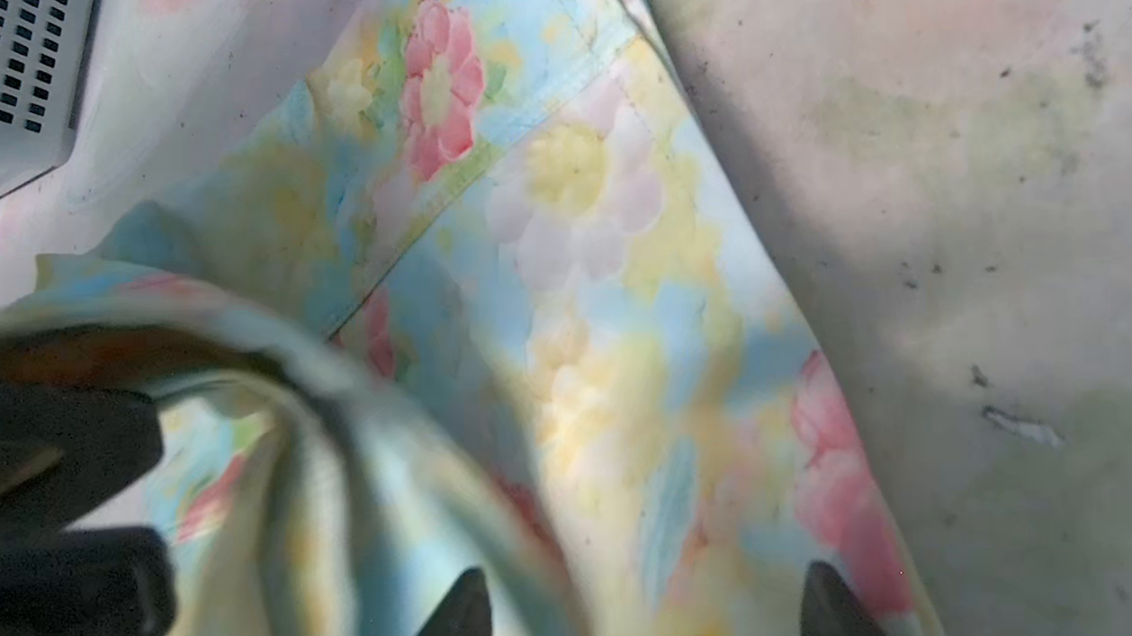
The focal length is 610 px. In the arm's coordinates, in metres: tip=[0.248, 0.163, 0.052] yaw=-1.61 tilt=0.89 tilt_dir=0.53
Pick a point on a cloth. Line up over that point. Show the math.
Cloth: pixel (570, 413)
Spot straight below the gripper: (720, 554)
Offset right in the image ~ -0.036 m
Offset up in the image ~ 0.026 m
Image right, in the arm's axes = (cos(yaw), sin(yaw)) = (cos(-1.61), sin(-1.61)) = (-0.039, -0.999)
Image up, in the arm's axes = (-sin(yaw), cos(yaw)) = (0.999, -0.039)
Move = offset right * image right + offset up * image up = -0.036 * (-0.039, -0.999) + 0.026 * (0.999, -0.039) = (0.027, 0.035) m
Goal = tip + move = (0.248, 0.163) + (0.027, 0.035) = (0.275, 0.198) m
Length of the move = sqrt(0.027**2 + 0.035**2) = 0.044 m
Lined up to begin with (within 0.02 m)? 0.044 >= 0.02, so no
